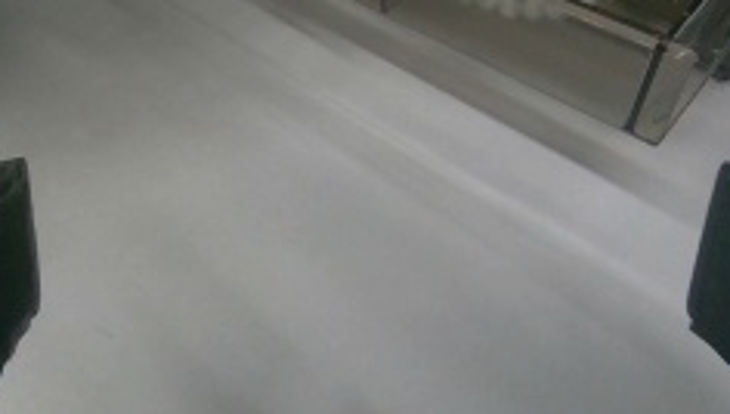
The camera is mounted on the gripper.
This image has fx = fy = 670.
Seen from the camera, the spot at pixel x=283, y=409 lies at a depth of 0.16 m.
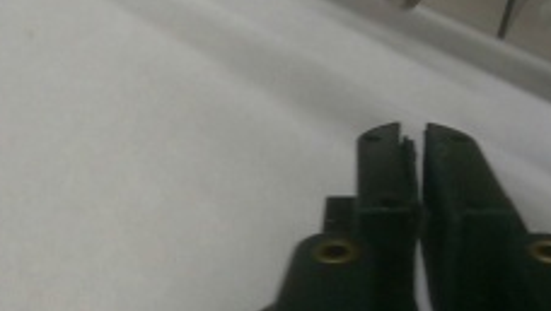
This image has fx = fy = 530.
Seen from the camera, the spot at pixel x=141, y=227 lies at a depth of 0.15 m.
